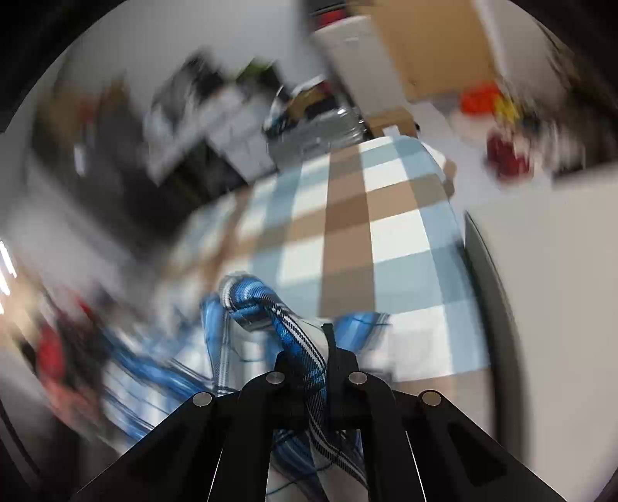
**Question:** Estimate, in the real 3D scene, the distance from the checked cloth at pixel [347, 240] to the spot at pixel [393, 100].
**Answer:** 1.147m

**Question:** Roughly how far is the spot at pixel [294, 203] from the spot at pixel [483, 274] in the actual scene?
**Answer:** 0.323m

**Question:** Range to the spot at pixel [314, 438]?
**Answer:** 0.082m

